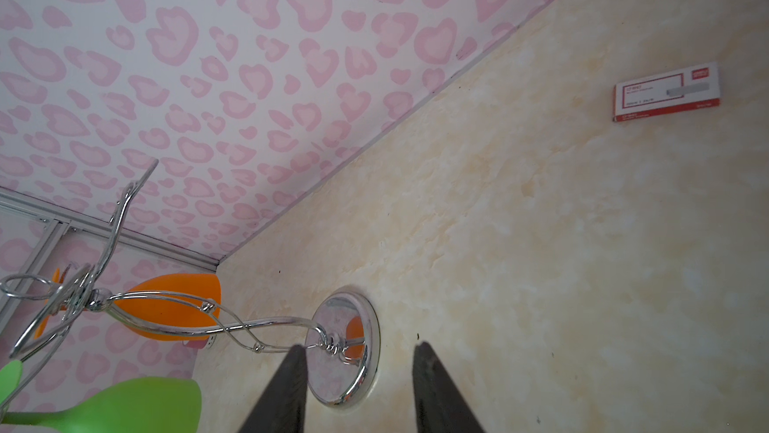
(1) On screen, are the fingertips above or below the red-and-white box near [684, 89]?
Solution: Below.
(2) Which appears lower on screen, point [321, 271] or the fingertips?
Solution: The fingertips.
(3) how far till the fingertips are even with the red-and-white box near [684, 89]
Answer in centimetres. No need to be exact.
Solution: Approximately 22 cm.
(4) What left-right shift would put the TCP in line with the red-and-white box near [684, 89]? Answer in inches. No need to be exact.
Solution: 12 in right.
